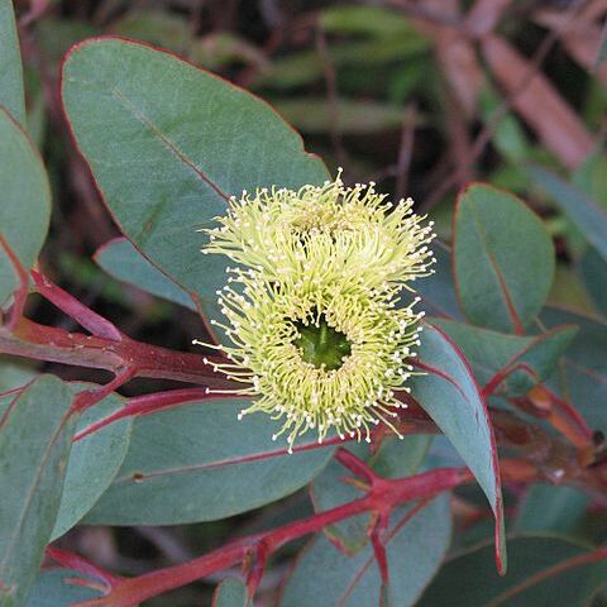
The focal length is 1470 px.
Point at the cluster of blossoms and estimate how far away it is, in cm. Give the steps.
Location: (321, 305)
Opposite edges: (316, 186), (324, 436)
Apparent size = √((324 - 316)² + (436 - 186)²) = 250 px
Physical size ≈ 4.8 cm
Depth = focal length · physical size / apparent size = 1470 · 4.8 / 250 = 28.2 cm
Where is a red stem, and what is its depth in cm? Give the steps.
Location: (147, 406)
Opposite edges: (73, 436), (206, 388)
Apparent size = √((206 - 73)² + (436 - 388)²) = 141 px
Physical size ≈ 2.7 cm
Depth = focal length · physical size / apparent size = 1470 · 2.7 / 141 = 28.1 cm
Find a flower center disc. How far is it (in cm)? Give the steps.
Location: (323, 345)
Opposite edges: (297, 329), (345, 357)
Apparent size = √((345 - 297)² + (357 - 329)²) = 56 px
Physical size ≈ 1.1 cm
Depth = focal length · physical size / apparent size = 1470 · 1.1 / 56 = 28.9 cm
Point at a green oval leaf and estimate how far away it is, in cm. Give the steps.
Location: (173, 152)
Opposite edges: (77, 46), (224, 281)
Apparent size = √((224 - 77)² + (281 - 46)²) = 277 px
Physical size ≈ 5.6 cm
Depth = focal length · physical size / apparent size = 1470 · 5.6 / 277 = 29.7 cm
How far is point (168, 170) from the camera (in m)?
0.299
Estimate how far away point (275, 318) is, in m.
0.281
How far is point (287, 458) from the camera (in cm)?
33.1
